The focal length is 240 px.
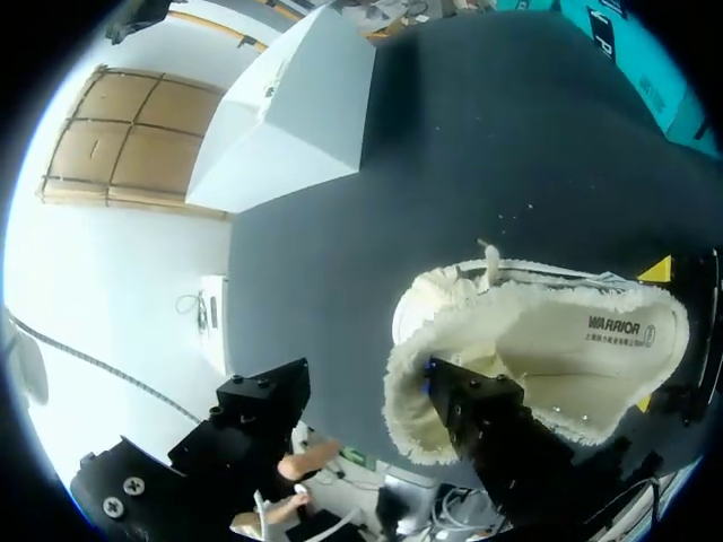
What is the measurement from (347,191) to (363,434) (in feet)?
1.010

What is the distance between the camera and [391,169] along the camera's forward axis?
0.251 m

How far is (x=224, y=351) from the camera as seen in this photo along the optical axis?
2.825ft

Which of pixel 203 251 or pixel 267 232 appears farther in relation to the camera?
pixel 203 251

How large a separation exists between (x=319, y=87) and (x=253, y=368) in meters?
0.489

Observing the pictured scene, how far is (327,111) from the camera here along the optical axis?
0.221 meters

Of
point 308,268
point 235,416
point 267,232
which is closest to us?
point 235,416

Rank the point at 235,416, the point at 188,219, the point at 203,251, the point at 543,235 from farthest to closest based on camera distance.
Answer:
the point at 203,251 > the point at 188,219 > the point at 543,235 > the point at 235,416

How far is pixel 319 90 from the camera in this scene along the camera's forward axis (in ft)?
0.672

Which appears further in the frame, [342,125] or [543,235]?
[342,125]

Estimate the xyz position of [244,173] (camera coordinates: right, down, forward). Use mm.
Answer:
(-171, -145, 275)

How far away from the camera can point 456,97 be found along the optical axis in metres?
0.202

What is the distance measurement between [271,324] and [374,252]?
0.762ft

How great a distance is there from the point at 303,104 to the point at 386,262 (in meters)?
0.194

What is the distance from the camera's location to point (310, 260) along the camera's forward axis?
32.1cm

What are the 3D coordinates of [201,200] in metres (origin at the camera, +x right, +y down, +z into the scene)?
(-0.335, -0.157, 0.375)

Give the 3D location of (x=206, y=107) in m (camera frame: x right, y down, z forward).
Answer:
(-0.919, -0.967, 0.846)

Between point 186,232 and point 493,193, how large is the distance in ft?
4.559

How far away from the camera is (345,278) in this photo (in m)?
0.282

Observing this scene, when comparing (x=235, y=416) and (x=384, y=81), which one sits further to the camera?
(x=384, y=81)

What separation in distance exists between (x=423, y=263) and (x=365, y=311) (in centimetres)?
8.4

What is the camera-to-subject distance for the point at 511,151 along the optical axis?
17.2 cm

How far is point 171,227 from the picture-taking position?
0.929 meters
